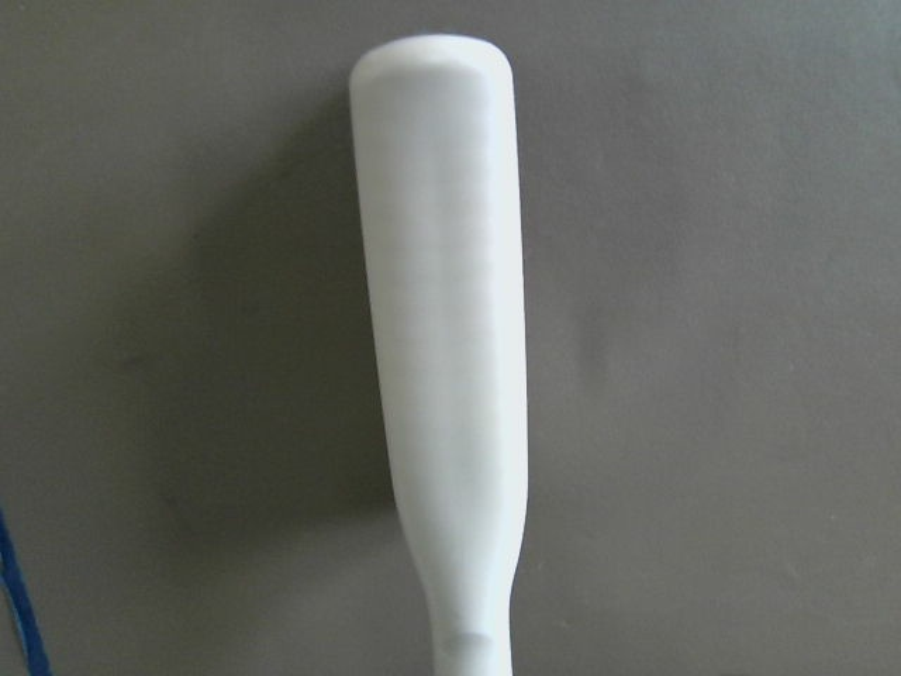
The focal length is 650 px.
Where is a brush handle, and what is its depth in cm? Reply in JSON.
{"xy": [430, 95], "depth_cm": 15.2}
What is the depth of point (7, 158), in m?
0.22
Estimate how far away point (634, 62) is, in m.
0.20
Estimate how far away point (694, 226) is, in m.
0.22
